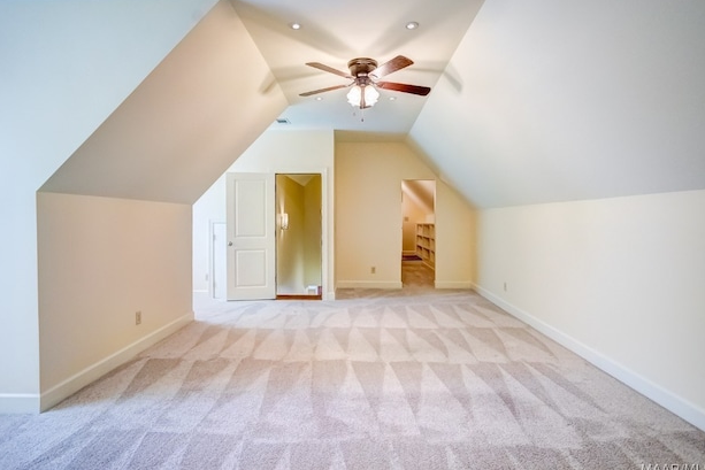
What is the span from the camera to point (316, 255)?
842 cm

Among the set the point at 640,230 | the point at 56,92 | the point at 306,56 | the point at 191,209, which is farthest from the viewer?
the point at 191,209

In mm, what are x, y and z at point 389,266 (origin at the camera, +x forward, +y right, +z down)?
(6650, 682, 583)

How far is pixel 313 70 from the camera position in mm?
3421

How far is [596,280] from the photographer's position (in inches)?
121

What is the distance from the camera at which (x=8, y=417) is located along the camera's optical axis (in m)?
2.17

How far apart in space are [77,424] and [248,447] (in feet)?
3.63

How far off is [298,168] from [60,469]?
446 cm

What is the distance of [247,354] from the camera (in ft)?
10.6

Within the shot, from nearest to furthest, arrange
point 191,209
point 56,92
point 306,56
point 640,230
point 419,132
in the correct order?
1. point 56,92
2. point 640,230
3. point 306,56
4. point 191,209
5. point 419,132

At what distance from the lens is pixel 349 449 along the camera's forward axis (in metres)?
1.89

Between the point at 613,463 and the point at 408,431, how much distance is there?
3.33 ft

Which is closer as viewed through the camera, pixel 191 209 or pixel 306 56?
pixel 306 56

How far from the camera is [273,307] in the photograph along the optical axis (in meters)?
5.02

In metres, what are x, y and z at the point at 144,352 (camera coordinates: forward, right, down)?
(3.26, -1.93, 1.09)

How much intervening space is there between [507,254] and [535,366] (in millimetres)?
2226

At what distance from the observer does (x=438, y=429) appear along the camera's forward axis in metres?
2.07

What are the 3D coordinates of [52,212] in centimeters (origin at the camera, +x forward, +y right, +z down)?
(234, -199, -15)

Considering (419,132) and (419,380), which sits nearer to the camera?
(419,380)

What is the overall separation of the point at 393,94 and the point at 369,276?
3529 mm

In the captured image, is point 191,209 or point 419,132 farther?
point 419,132

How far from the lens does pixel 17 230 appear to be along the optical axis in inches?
87.6

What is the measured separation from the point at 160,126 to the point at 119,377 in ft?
6.42
